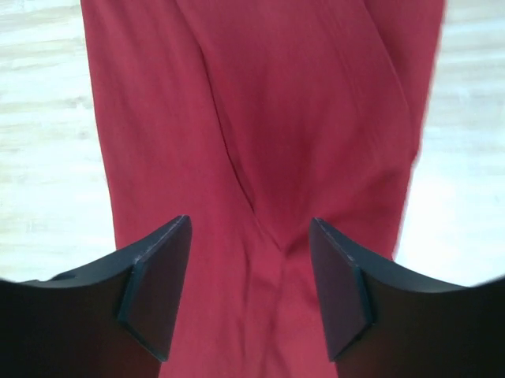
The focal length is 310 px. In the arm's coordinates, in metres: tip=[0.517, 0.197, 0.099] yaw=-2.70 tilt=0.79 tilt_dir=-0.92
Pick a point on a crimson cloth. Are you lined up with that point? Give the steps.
Crimson cloth: pixel (255, 117)
Going straight down, the gripper lands at: (270, 203)
Error right in the image ≈ -0.011 m
Error up in the image ≈ 0.059 m
Image right, in the arm's axes = (cos(yaw), sin(yaw)) = (cos(-2.70), sin(-2.70)) = (-0.904, -0.427)
Image up, in the arm's axes = (-sin(yaw), cos(yaw)) = (0.427, -0.904)
Move = error right × image right + error up × image up = -0.011 × (-0.904, -0.427) + 0.059 × (0.427, -0.904) = (0.035, -0.049) m
Target = tip + move = (0.517, 0.197) + (0.035, -0.049) = (0.552, 0.148) m
Length of the move = √(0.035² + (-0.049)²) = 0.060 m
Lined up (within 0.02 m)? 0.060 ≥ 0.02, so no
